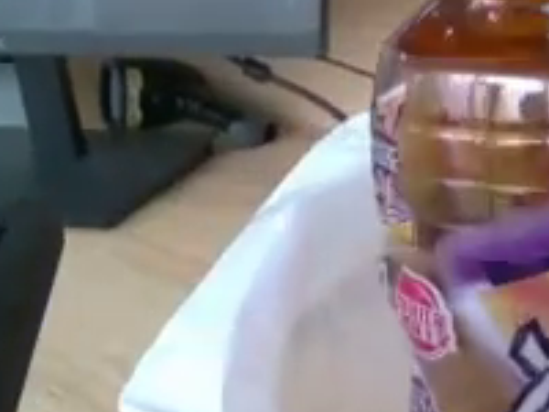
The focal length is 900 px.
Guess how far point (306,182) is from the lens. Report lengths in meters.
0.296 meters
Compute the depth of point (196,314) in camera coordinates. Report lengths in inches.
9.9 inches
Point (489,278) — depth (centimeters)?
16.4 centimeters
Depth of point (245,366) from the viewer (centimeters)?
25.8 centimeters
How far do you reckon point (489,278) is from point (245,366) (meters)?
0.110 meters
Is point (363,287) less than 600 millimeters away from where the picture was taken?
Yes
